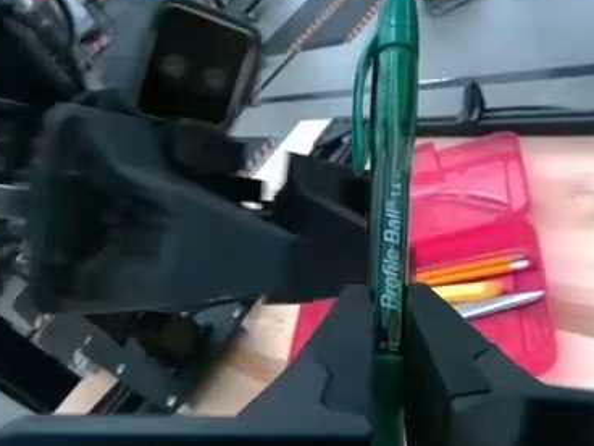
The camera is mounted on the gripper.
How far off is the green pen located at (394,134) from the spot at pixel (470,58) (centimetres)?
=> Close to 283.0 cm.
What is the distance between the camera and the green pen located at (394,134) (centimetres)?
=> It's about 10.3 cm away.
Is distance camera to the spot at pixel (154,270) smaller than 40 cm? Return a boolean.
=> true
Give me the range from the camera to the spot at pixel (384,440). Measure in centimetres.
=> It's about 8.9 cm away.
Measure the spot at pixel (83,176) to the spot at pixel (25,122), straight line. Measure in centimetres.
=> About 3.5 cm.
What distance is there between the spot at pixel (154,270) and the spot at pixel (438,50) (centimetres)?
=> It comes to 303.7 cm.
